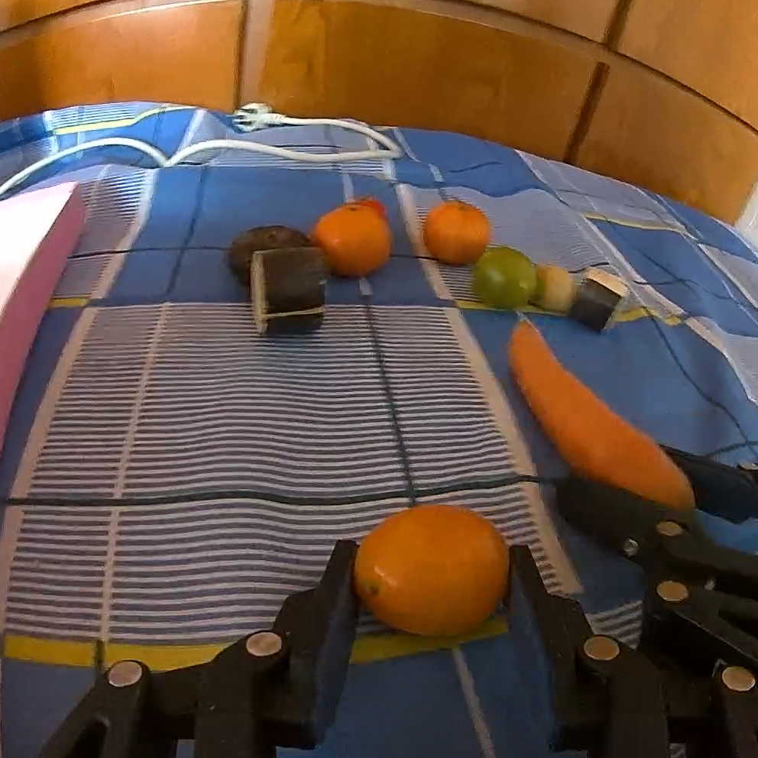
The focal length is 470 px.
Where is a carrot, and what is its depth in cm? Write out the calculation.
Location: (588, 433)
Edge pixels: (564, 458), (611, 409)
Apparent size = sqrt((611 - 564)^2 + (458 - 409)^2) = 68 px
Real size: about 2.4 cm
Depth = focal length * real size / apparent size = 470 * 2.4 / 68 = 16.6 cm
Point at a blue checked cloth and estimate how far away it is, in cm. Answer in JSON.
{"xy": [186, 464], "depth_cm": 13.1}
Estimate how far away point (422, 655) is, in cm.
11.1
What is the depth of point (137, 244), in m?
0.205
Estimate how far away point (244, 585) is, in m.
0.112
